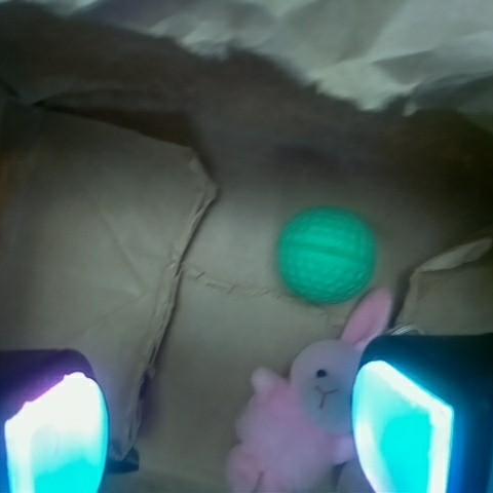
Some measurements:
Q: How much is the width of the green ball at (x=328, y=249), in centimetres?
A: Probably around 3.4 centimetres.
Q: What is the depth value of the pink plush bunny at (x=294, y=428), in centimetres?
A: Estimated at 13.0 centimetres.
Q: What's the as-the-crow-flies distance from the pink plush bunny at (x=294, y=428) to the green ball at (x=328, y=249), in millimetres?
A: The distance is about 72 millimetres.
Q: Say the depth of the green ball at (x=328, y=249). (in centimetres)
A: The camera is 11.7 centimetres from the green ball at (x=328, y=249).
